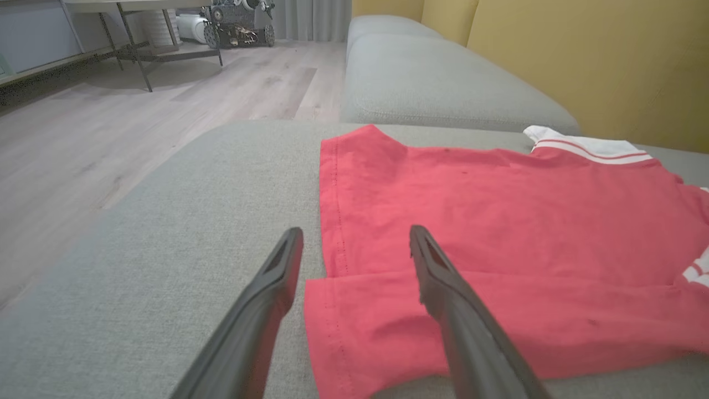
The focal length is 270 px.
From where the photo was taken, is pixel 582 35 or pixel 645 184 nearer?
pixel 645 184

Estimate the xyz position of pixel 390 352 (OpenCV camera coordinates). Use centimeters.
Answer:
(1.9, 7.6, 14.4)

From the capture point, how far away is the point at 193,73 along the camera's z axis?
191.5 centimetres

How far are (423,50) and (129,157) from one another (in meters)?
1.191

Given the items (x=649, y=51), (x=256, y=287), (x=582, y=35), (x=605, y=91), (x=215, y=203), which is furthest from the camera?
(x=582, y=35)

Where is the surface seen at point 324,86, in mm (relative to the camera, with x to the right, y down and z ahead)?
(-202, -850, 1828)

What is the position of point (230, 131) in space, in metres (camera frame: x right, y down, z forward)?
(-0.189, -0.122, 0.408)

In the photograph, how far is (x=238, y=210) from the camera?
0.825ft

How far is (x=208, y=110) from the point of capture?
1394 mm

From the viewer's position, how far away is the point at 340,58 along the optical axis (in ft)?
8.215

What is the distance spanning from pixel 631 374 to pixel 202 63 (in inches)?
108.99

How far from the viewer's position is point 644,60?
0.510 metres

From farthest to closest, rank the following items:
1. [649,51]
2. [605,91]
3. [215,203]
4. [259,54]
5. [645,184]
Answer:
1. [259,54]
2. [605,91]
3. [649,51]
4. [645,184]
5. [215,203]

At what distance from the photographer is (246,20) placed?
2697 mm

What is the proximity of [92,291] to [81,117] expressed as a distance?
5.442 feet

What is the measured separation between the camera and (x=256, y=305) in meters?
0.071

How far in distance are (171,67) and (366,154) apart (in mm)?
2469

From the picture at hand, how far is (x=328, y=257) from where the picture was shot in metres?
0.203

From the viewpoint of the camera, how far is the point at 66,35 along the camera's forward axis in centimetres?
153.6

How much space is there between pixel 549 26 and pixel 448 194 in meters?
0.906

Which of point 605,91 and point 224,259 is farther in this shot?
point 605,91

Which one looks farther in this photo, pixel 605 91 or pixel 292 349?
pixel 605 91

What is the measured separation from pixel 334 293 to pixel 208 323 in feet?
0.279
